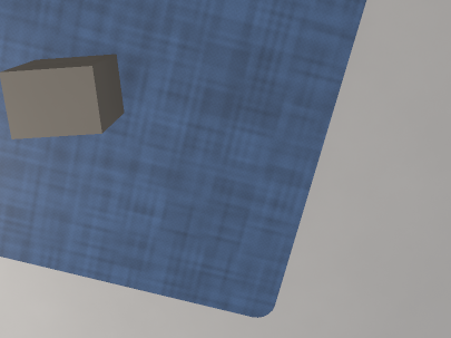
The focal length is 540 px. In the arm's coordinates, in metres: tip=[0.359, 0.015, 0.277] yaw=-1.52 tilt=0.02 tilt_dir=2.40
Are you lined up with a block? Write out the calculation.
Block: at (62, 96)
Where the gripper would land: (259, 119)
Gap right in the image ≈ -0.102 m
Gap up in the image ≈ 0.021 m
Image right, in the arm's axes = (cos(yaw), sin(yaw)) = (cos(-1.52), sin(-1.52)) = (0.051, -0.999)
Image up, in the arm's axes = (-sin(yaw), cos(yaw)) = (0.999, 0.051)
Move = gap right × image right + gap up × image up = -0.102 × (0.051, -0.999) + 0.021 × (0.999, 0.051) = (0.016, 0.103) m
Goal = tip + move = (0.359, 0.015) + (0.016, 0.103) = (0.375, 0.118) m
Distance to move = √(0.016² + 0.103²) = 0.104 m
Lined up (within 0.02 m)? 0.104 ≥ 0.02, so no
